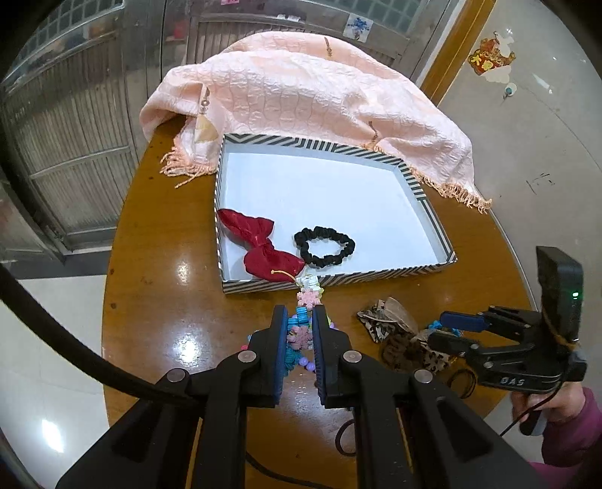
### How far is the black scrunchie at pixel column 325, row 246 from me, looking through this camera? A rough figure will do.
0.28 meters

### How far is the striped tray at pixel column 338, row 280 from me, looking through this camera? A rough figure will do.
0.24 meters

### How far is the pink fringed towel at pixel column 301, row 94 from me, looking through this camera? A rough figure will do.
0.32 meters

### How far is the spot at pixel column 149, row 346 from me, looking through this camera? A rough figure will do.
0.18 meters

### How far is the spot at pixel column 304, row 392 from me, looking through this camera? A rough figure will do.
0.20 meters

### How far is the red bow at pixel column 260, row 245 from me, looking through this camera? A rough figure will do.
0.23 meters

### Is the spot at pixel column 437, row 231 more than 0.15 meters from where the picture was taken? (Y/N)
Y

